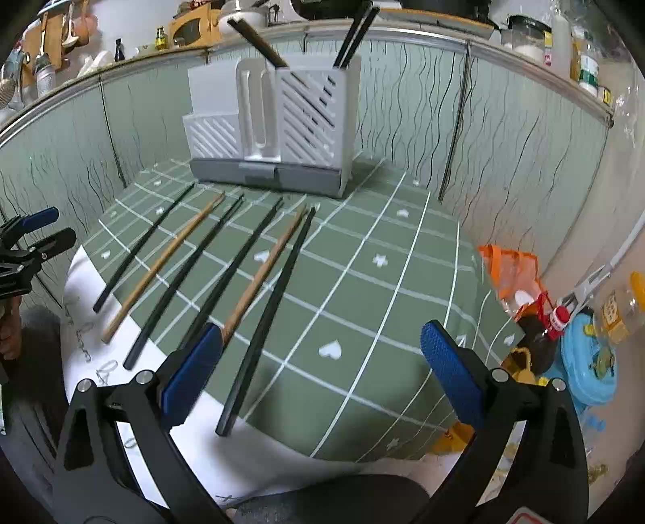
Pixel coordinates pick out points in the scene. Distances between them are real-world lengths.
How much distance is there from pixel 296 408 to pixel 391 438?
0.255 feet

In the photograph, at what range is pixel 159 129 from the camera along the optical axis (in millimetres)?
665

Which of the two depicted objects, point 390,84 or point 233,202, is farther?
point 390,84

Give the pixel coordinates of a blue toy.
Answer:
[588,362]

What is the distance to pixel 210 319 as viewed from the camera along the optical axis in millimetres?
180

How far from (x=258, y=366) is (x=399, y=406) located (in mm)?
101

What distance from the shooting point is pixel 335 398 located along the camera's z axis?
140 mm

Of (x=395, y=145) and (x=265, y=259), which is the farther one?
(x=395, y=145)

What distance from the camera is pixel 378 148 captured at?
646 millimetres

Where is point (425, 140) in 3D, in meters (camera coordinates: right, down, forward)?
(0.280, -0.309, 0.559)

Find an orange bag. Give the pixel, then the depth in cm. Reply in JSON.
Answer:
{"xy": [512, 265], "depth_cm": 50.2}

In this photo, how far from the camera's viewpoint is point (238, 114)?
261mm

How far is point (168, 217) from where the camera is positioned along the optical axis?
0.918 ft

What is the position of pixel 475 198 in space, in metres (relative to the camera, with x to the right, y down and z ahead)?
(0.424, -0.163, 0.566)

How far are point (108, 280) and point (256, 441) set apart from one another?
23.2 cm

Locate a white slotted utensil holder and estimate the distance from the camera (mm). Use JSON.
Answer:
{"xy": [274, 120], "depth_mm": 263}

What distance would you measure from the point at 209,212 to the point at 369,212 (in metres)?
0.197

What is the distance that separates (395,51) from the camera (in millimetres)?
438

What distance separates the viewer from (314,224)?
0.882 feet

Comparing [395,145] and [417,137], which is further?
[395,145]
